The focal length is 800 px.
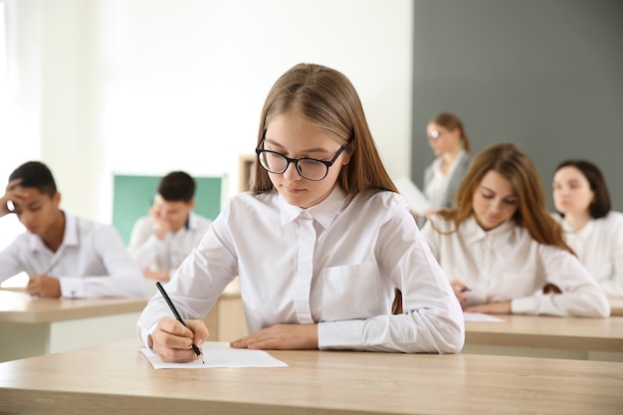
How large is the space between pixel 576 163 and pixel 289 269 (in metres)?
3.40

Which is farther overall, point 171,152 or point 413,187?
point 171,152

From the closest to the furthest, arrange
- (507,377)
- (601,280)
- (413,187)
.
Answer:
(507,377)
(601,280)
(413,187)

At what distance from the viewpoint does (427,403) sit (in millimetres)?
1103

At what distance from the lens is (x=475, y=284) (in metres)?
3.24

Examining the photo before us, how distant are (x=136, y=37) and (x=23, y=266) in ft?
13.7

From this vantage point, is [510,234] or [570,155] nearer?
[510,234]

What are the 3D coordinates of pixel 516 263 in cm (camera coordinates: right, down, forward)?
(82, 22, 318)

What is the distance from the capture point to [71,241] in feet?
11.7

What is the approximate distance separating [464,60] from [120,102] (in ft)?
10.3

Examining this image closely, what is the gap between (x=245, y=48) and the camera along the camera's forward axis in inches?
275

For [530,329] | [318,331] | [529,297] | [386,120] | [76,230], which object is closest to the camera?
[318,331]

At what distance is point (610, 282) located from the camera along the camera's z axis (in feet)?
14.7

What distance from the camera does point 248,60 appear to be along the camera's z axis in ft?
22.9

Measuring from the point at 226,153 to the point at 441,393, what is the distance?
5.95 metres

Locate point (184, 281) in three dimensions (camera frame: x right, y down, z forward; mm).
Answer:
(-296, 172, 1857)

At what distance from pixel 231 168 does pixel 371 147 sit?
5.23m

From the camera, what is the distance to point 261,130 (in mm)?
1775

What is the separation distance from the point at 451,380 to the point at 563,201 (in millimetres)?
3662

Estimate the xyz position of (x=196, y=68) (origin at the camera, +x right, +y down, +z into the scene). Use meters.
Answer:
(-1.03, -1.25, 7.14)

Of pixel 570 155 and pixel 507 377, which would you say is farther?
pixel 570 155

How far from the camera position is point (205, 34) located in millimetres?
7129

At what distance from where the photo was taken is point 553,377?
135 cm
